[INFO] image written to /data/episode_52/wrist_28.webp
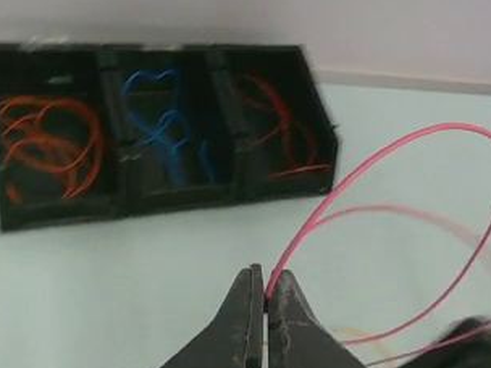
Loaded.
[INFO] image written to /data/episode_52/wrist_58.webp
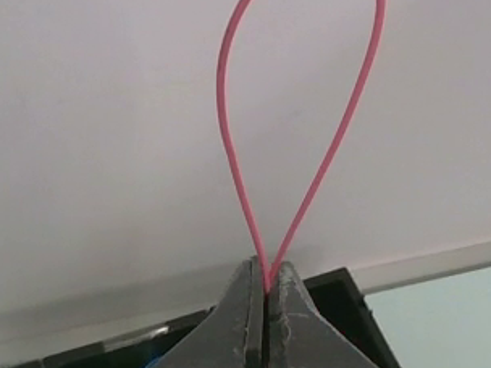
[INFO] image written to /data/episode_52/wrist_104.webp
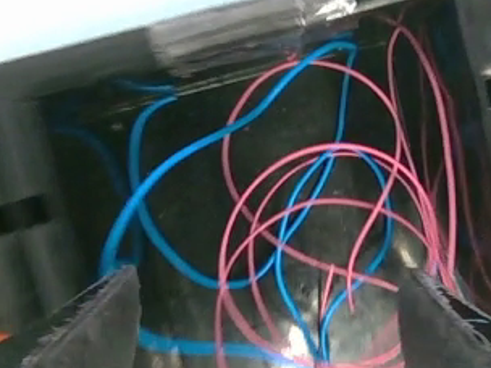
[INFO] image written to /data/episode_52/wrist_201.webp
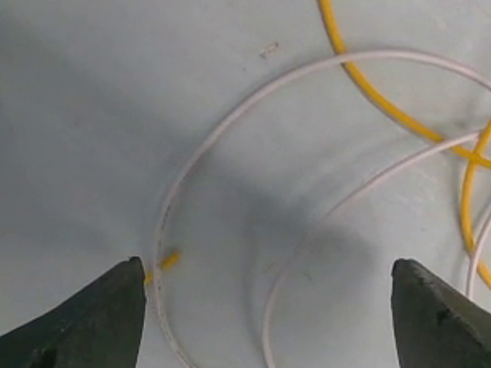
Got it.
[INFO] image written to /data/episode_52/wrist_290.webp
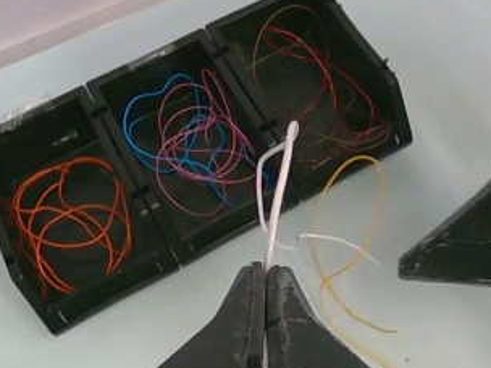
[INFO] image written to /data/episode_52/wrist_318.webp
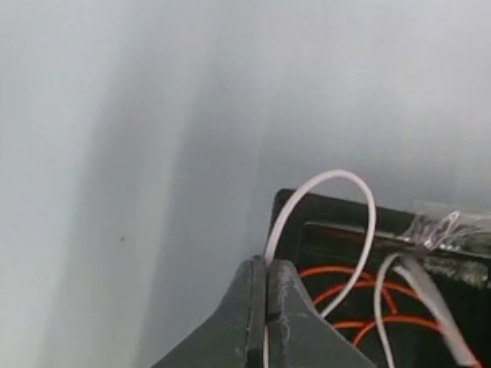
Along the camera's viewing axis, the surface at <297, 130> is 0.279 m out.
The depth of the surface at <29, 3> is 0.277 m.
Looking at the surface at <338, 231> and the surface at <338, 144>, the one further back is the surface at <338, 144>.
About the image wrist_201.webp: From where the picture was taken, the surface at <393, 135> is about 0.153 m away.
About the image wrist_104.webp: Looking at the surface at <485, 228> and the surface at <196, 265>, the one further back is the surface at <196, 265>.
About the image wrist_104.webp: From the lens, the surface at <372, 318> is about 0.224 m away.
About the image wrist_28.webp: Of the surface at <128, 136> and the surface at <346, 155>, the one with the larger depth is the surface at <346, 155>.
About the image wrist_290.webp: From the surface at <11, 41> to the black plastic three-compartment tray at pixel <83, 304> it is 0.337 m.
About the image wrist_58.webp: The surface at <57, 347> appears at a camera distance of 0.531 m.
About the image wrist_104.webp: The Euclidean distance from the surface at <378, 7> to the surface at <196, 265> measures 0.115 m.
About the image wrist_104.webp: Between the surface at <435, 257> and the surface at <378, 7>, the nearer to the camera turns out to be the surface at <378, 7>.
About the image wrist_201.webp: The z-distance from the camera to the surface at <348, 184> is 0.156 m.
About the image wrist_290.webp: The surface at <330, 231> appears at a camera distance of 0.581 m.
